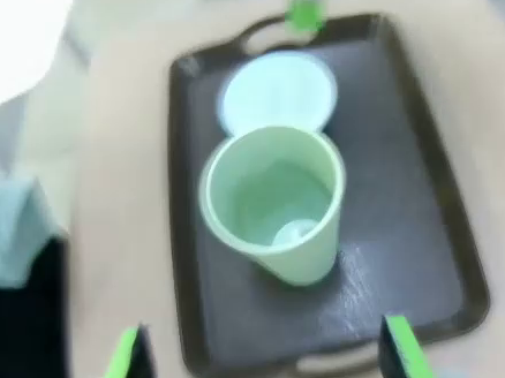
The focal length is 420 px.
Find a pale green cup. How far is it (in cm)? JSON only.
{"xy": [271, 189], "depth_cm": 34.8}
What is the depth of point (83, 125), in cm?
51.6
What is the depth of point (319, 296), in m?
0.389
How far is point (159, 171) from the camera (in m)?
0.469
